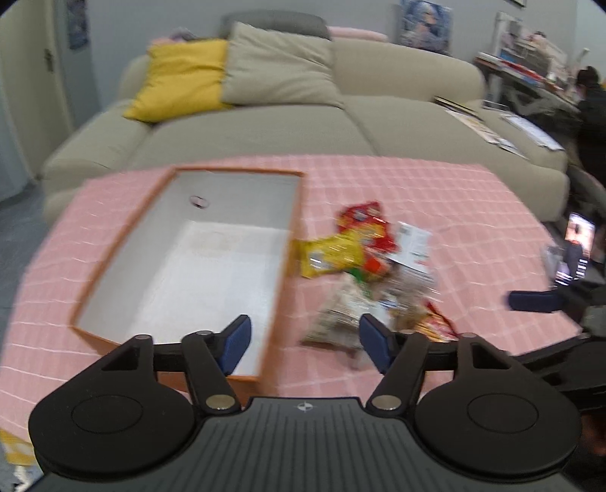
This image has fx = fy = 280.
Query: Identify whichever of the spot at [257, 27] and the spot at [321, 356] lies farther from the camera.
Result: the spot at [257, 27]
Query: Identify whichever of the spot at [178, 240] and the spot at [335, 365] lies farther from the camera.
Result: the spot at [178, 240]
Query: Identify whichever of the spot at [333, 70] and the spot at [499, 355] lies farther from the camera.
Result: the spot at [333, 70]
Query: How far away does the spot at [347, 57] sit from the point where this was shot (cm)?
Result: 105.8 centimeters
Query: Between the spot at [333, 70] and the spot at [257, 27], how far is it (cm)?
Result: 39.7 centimeters
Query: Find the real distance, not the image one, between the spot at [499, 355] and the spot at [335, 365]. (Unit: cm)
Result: 26.6 centimeters
